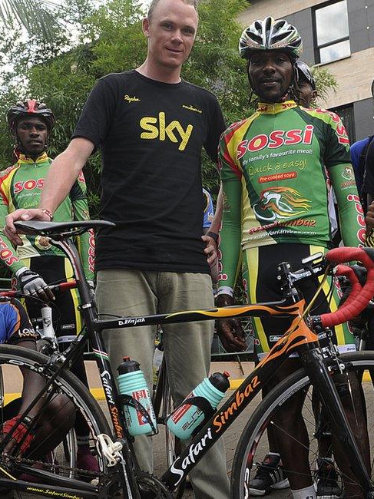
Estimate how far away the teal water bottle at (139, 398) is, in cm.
309.2
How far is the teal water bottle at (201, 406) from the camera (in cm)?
304.1
